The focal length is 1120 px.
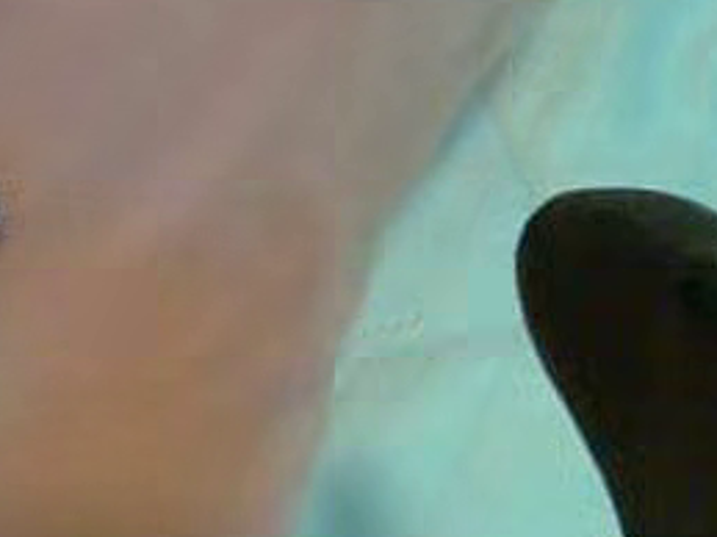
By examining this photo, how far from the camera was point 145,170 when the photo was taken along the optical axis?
0.389ft

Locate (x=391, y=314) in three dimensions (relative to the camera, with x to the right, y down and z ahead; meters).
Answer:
(0.005, 0.009, 0.222)

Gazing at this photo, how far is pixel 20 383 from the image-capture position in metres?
0.107

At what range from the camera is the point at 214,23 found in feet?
0.398

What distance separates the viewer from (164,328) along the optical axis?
121 mm

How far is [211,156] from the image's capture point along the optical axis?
0.125m

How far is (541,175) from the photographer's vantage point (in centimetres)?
24.7

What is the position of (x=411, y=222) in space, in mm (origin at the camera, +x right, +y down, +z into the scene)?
(10, -9, 234)

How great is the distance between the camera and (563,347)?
105 mm

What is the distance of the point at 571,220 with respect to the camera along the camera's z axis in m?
0.102

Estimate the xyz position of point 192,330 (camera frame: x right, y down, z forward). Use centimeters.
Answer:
(-1.9, 0.7, 12.5)

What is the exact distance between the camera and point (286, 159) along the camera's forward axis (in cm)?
13.5

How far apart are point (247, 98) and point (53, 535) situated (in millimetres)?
52
